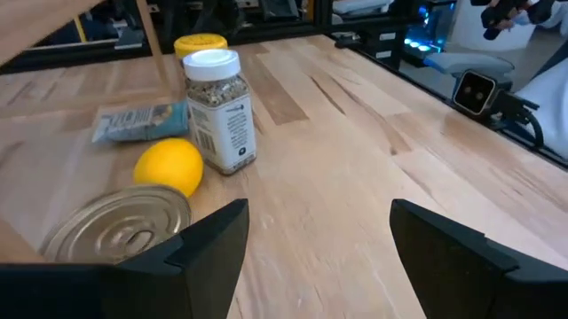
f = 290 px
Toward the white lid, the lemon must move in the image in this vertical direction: up.
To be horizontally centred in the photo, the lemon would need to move right.
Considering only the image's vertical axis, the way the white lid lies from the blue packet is up.
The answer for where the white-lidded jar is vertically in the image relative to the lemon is up.
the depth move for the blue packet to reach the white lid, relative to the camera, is closer
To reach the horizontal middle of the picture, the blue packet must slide right.
